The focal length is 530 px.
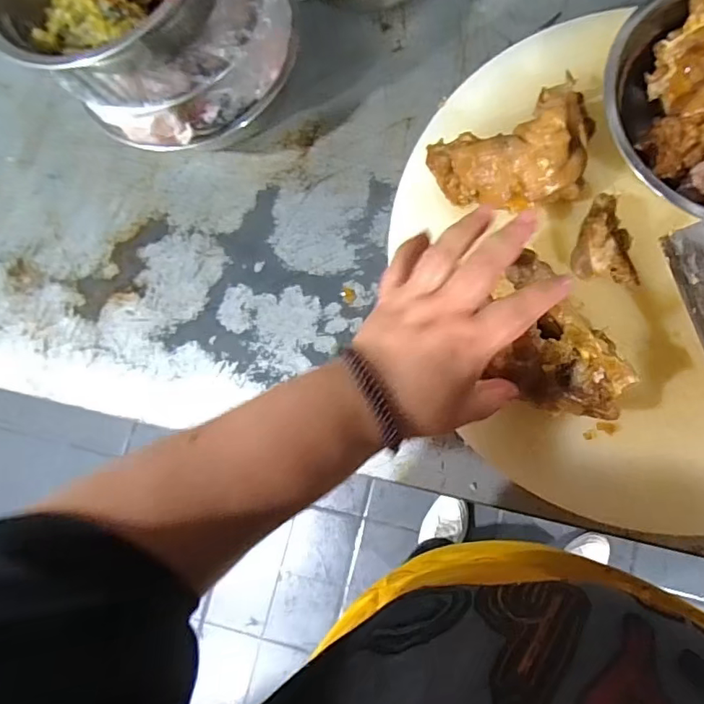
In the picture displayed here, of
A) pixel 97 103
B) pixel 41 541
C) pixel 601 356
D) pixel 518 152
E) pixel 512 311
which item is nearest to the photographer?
pixel 41 541

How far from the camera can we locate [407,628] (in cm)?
23.0

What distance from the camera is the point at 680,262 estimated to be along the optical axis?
28.7cm

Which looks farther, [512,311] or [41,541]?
[512,311]

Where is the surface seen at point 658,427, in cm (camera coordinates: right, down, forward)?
(22.0, 5.4, 34.5)

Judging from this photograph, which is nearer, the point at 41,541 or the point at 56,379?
the point at 41,541

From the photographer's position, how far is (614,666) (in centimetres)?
21.0

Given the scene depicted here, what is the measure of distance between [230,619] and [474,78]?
4.011 ft

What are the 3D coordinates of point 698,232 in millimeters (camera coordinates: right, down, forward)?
(194, -68, 265)

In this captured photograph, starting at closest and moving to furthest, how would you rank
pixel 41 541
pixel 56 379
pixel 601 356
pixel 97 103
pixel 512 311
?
pixel 41 541 → pixel 512 311 → pixel 601 356 → pixel 97 103 → pixel 56 379

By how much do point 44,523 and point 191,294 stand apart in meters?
0.296

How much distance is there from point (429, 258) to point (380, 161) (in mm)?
231

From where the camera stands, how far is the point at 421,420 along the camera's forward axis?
0.277m

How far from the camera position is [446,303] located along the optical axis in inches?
11.24

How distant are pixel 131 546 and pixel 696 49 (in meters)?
0.463

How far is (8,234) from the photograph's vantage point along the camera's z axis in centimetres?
56.5

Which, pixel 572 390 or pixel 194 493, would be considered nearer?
pixel 194 493

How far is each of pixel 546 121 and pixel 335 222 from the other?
206mm

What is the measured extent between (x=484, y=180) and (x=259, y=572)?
3.693ft

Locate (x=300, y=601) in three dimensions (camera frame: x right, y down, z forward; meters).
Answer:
(-0.101, 0.546, 1.205)

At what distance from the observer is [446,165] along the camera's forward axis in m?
0.382

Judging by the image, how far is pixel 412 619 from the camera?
23.8 centimetres

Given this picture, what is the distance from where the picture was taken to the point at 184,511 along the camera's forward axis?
0.253m
